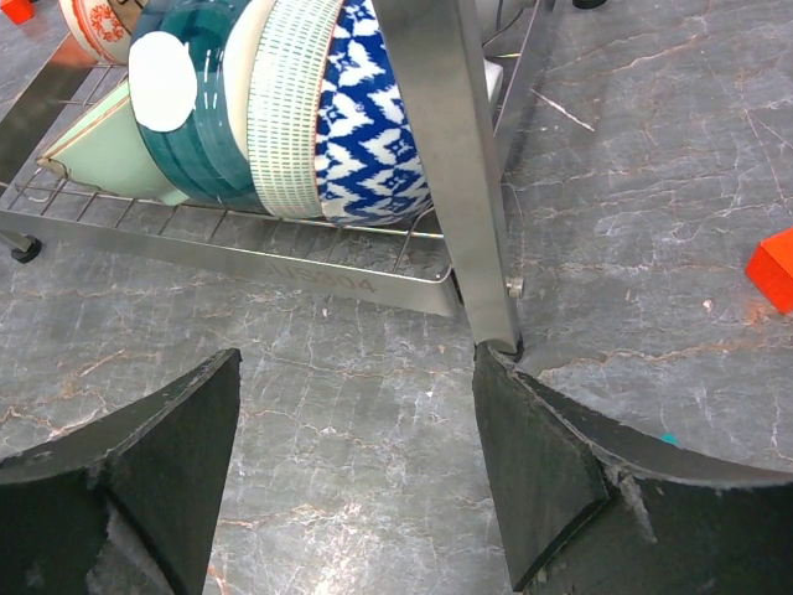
Q: my fingertips and the blue-and-white bowl at [373, 191], less than 18 cm apart? True or false?
A: true
